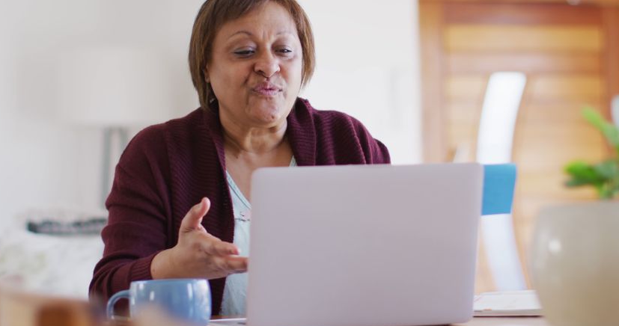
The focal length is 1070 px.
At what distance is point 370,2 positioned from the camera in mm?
4951

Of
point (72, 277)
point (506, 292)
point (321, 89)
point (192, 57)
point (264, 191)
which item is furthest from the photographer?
point (321, 89)

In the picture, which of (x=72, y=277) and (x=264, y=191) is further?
(x=72, y=277)

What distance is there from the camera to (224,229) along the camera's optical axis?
1.93 meters

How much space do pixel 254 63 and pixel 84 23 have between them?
3.71 meters

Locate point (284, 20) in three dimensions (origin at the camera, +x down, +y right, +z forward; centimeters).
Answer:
(-28, -5, 210)

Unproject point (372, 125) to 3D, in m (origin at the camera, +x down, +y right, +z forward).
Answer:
(-0.17, 0.29, 4.93)

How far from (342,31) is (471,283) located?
141 inches

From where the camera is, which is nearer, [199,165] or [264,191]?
[264,191]

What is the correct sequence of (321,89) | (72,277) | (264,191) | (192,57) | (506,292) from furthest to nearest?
1. (321,89)
2. (72,277)
3. (192,57)
4. (506,292)
5. (264,191)

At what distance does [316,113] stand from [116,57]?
3.10 m

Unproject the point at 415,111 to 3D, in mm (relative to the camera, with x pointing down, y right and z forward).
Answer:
(-240, 498, 5003)

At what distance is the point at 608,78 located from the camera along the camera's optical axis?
17.8 ft

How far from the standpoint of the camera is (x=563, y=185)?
3.17 feet

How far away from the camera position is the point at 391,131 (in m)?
4.95

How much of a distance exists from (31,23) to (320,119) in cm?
365

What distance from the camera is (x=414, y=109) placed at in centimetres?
499

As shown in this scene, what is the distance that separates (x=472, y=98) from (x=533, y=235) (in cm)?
423

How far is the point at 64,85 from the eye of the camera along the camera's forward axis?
5.16 meters

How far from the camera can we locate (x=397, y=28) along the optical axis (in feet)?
16.3

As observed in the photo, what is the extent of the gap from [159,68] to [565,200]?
6.82 ft

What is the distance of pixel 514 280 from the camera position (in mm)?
4966

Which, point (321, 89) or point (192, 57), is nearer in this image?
point (192, 57)
